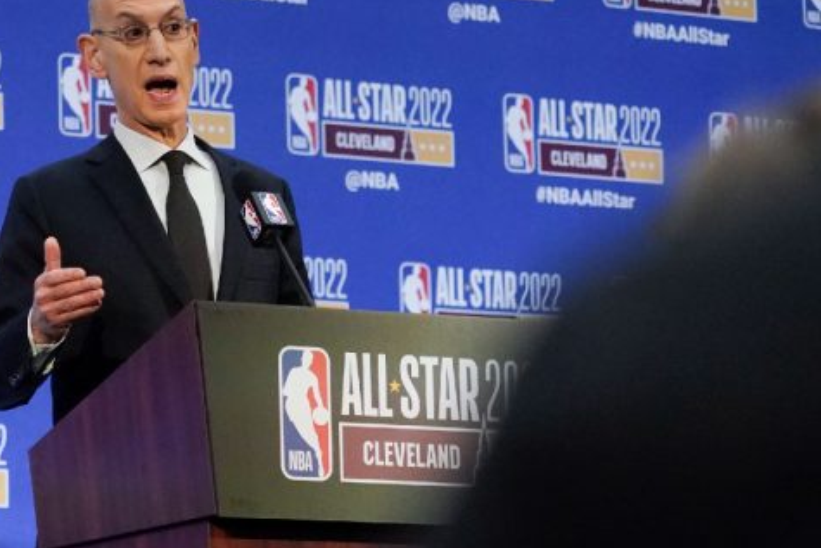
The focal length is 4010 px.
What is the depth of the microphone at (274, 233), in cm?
604.7
